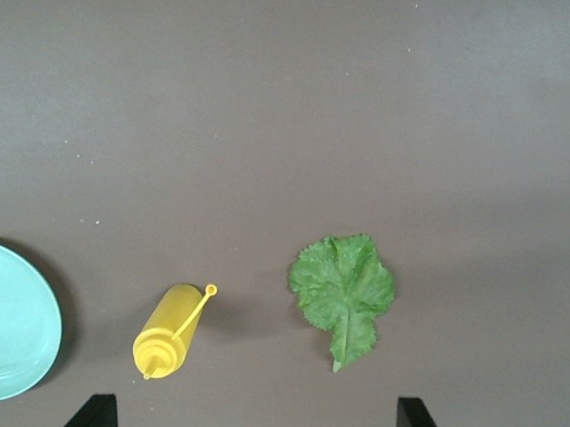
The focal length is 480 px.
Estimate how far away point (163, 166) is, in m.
0.538
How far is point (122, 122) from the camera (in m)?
0.526
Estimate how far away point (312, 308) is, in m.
0.563
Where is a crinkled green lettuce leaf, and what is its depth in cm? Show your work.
Pixel: (341, 282)
Edges: (318, 242), (374, 343)
Size in pixels = √((374 − 318)² + (343 − 242)²) = 115 px
Actual size ≈ 14.3 cm
Distance = focal length × actual size / size in pixels = 480 × 14.3 / 115 = 59.7 cm
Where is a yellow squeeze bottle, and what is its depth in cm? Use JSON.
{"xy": [160, 348], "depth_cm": 42.2}
